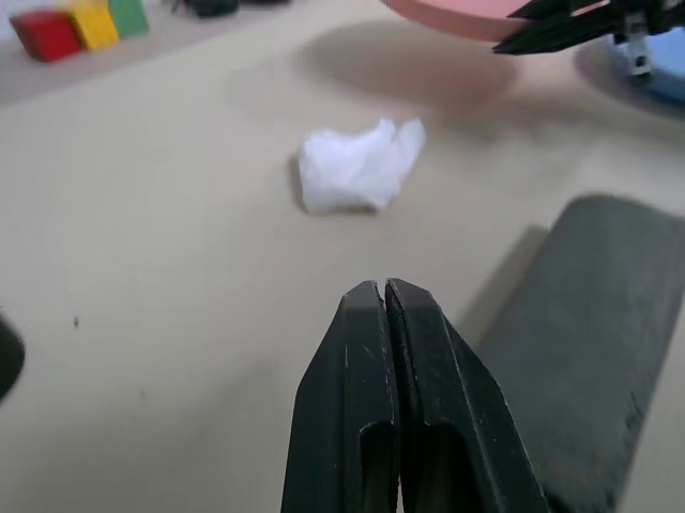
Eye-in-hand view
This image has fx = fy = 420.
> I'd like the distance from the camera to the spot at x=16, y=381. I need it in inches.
7.1 inches.
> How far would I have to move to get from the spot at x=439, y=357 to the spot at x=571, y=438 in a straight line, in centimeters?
8.9 centimeters.
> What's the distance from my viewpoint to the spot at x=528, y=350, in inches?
5.8 inches.
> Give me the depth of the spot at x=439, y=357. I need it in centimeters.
6.7 centimeters.
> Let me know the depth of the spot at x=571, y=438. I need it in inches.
5.0 inches.
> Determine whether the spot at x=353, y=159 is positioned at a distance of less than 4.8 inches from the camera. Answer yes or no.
No.
